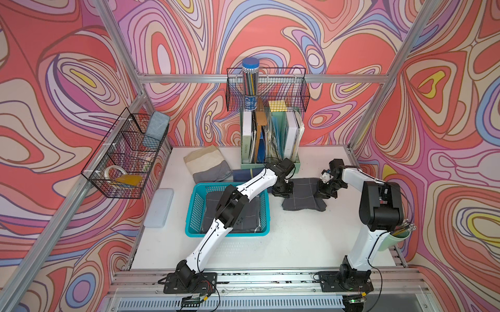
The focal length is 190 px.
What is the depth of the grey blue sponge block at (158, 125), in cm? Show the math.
Edges: (152, 137), (164, 113)
Real size ≈ 11.8 cm
Apparent size = √((164 - 152)² + (137 - 113)²) = 27 px
Depth = focal length · real size / apparent size = 190 · 11.8 / 27 = 83.0 cm
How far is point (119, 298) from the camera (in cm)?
72.3
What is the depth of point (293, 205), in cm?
94.6
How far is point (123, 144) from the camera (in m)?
0.783
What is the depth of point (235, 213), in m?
0.633
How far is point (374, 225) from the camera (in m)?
0.545
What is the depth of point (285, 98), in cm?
102.8
